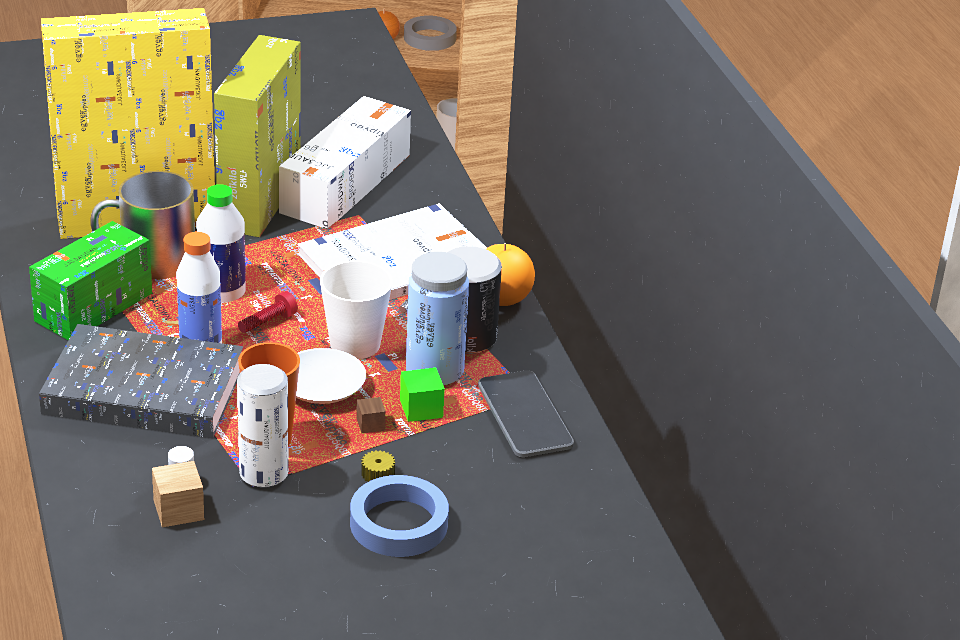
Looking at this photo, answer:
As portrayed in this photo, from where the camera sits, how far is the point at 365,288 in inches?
95.71

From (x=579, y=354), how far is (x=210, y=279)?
0.953 m

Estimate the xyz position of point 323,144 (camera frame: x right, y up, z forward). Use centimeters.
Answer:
(-20.4, 22.9, 267.1)

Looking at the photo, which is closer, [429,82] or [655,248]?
[655,248]

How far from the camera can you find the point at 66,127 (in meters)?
2.502

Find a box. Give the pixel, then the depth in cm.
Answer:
[344, 162], 263.7 cm

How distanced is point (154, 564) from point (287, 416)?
21.1cm

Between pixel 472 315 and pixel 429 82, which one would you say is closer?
pixel 472 315

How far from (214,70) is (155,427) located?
0.836 meters

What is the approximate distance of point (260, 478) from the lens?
220.4 cm

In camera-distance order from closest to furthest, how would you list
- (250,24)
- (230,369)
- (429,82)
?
(230,369)
(250,24)
(429,82)

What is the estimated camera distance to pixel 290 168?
8.591 ft

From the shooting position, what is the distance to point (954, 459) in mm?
2044

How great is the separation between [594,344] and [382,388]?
2.546 feet

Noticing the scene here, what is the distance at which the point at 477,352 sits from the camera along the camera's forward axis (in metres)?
2.432

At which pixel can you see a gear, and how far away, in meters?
[377, 465], 2.230 meters

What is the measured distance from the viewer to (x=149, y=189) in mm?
2553

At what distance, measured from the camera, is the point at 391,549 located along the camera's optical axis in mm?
2134

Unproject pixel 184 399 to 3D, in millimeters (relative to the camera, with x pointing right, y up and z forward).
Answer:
(-330, -89, 2288)
